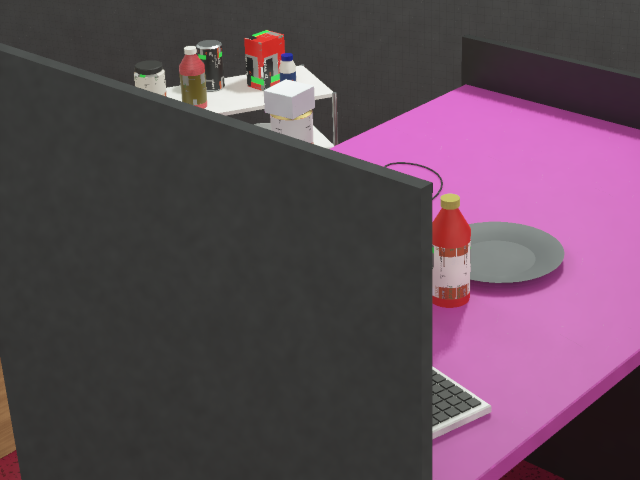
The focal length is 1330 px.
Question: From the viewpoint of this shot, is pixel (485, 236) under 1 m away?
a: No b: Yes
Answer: a: No

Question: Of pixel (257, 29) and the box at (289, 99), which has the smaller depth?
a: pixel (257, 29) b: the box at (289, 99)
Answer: b: the box at (289, 99)

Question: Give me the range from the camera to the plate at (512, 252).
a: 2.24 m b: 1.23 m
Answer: a: 2.24 m

